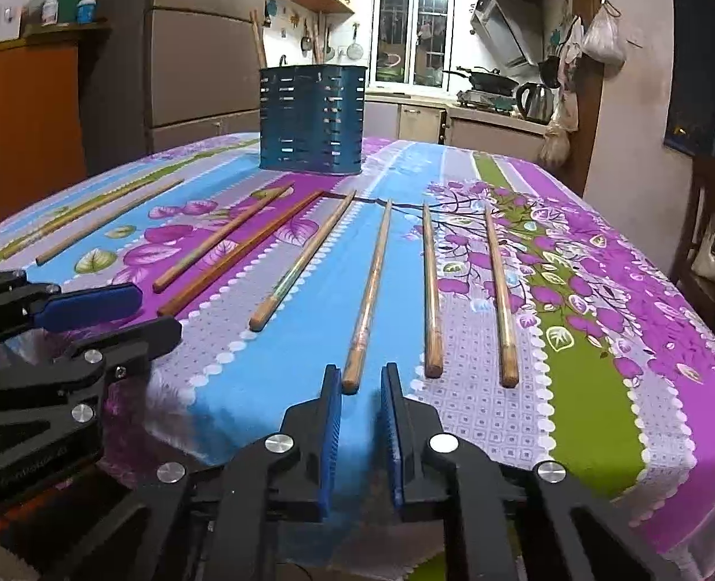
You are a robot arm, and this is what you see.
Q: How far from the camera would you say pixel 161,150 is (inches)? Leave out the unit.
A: 32.6
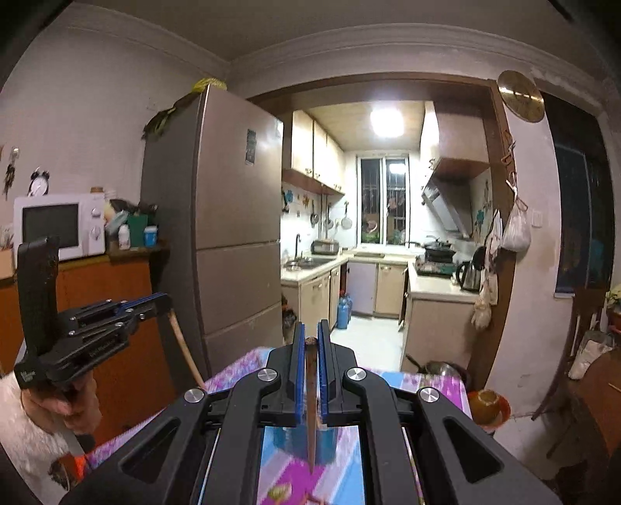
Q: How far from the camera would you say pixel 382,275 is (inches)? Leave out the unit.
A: 114.2
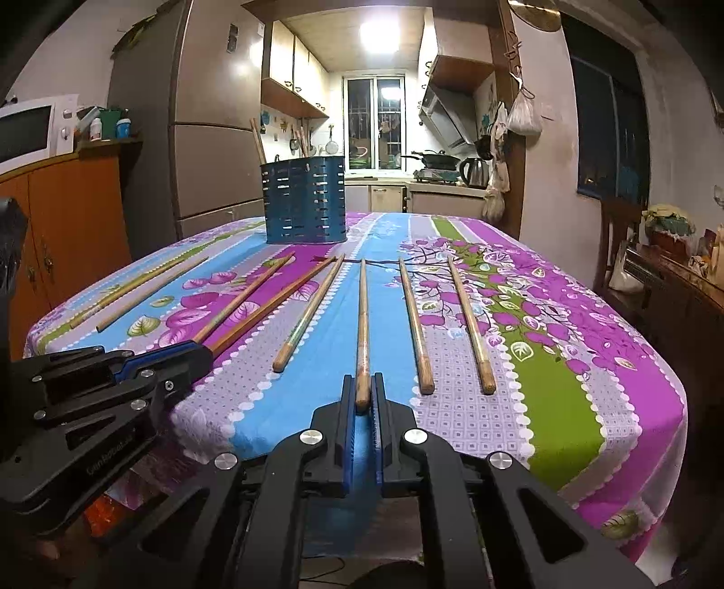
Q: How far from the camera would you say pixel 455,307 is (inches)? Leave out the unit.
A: 8.7
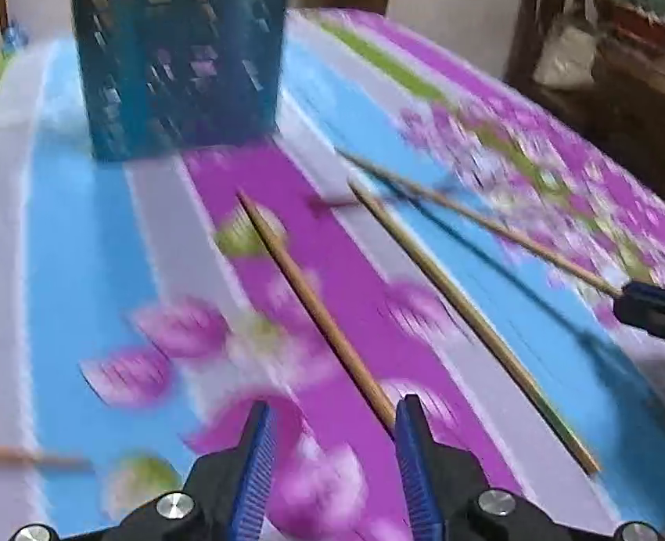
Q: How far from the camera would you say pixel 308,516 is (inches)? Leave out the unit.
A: 6.6
